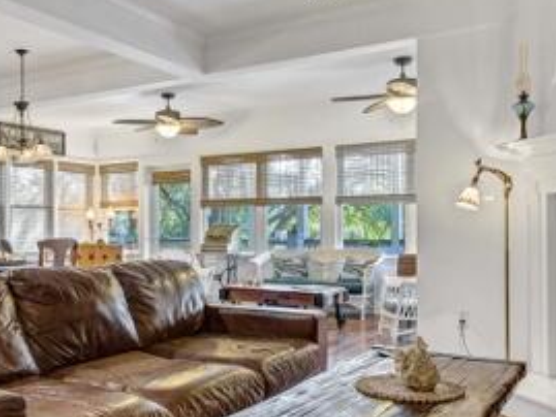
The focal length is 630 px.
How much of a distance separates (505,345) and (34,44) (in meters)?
4.46

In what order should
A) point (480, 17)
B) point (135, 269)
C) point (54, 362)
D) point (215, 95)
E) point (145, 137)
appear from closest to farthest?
point (54, 362) < point (135, 269) < point (480, 17) < point (215, 95) < point (145, 137)

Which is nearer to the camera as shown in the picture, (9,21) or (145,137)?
(9,21)

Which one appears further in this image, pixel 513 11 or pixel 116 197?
pixel 116 197

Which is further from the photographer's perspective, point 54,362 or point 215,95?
point 215,95

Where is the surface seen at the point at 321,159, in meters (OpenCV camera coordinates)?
(0.53, -0.62, 8.43)

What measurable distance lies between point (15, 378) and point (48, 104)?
14.6 ft

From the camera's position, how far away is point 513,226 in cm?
418

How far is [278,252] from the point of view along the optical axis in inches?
338

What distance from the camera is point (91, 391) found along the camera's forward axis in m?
2.39

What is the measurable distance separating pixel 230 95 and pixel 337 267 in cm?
255

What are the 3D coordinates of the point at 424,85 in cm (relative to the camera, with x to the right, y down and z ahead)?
(98, -84, 456)

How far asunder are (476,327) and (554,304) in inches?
21.0

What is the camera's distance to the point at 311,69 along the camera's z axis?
6427mm

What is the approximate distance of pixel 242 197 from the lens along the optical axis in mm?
9006

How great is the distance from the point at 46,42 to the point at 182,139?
13.5ft

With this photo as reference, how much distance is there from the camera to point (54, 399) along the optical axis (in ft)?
7.36

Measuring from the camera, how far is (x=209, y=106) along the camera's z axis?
836cm

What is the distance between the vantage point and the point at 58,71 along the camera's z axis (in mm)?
6156

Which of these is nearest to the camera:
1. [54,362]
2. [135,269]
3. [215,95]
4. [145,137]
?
[54,362]

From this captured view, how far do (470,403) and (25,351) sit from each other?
1859 mm

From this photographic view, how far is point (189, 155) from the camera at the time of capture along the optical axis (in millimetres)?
9381

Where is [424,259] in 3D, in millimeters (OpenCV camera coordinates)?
(1002, 366, 4537)
